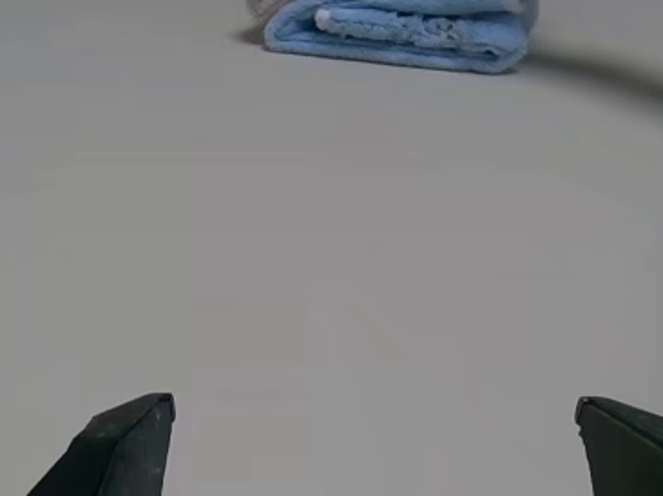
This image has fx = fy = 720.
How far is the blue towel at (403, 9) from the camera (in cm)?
47.5
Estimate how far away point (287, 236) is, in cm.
30.8
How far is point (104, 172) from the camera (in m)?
0.349
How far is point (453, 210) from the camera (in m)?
0.332
